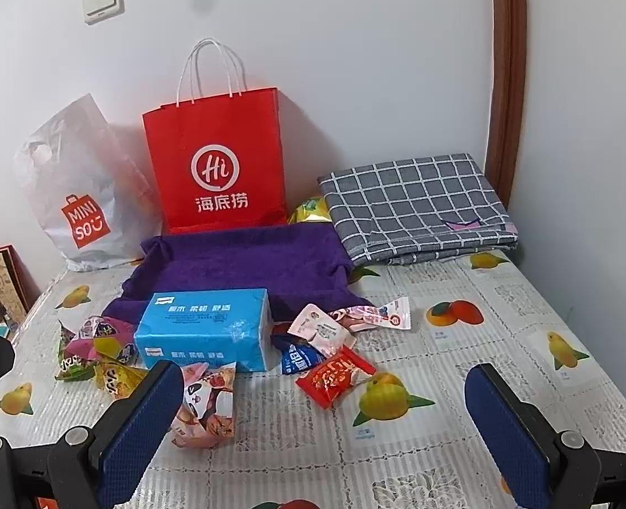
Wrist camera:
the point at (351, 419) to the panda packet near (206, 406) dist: 14.1 centimetres
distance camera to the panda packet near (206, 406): 26.8 centimetres
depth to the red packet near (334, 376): 33.6 centimetres
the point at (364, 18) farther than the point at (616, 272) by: 13.5 centimetres
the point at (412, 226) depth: 58.4 centimetres
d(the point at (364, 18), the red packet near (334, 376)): 60.1 centimetres
